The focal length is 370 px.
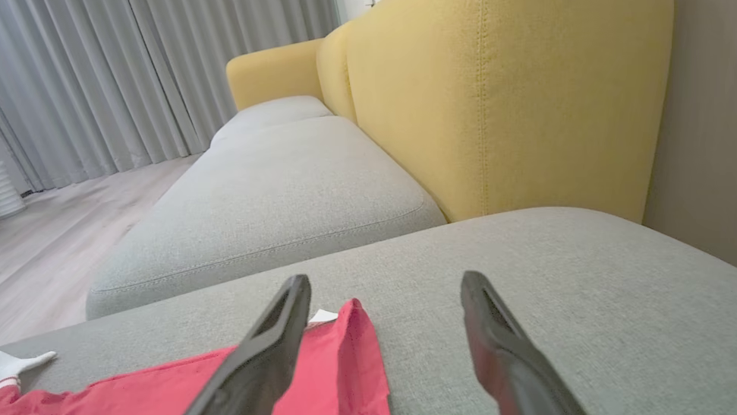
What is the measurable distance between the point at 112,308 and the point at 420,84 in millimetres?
566

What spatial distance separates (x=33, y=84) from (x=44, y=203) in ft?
3.224

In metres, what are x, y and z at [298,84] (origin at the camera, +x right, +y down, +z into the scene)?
(-0.460, -0.799, 2.601)

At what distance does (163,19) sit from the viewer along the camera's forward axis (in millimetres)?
3107

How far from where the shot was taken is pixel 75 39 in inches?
119.56

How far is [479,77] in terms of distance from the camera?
0.482m

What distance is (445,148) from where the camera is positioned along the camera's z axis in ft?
1.896

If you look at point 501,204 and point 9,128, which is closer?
point 501,204

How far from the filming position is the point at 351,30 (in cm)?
137.9

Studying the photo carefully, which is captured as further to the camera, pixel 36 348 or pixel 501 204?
pixel 501 204

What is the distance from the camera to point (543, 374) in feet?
0.225

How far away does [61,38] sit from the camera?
299.6cm

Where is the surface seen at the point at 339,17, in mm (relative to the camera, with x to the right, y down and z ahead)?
(-230, -1516, 3215)

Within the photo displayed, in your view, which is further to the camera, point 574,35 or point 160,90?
point 160,90

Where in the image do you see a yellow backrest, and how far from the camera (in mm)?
(501, 88), 475 mm

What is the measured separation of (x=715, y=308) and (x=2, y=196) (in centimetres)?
361.2

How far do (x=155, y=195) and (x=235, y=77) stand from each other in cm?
93.7

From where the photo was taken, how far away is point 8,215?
8.598ft
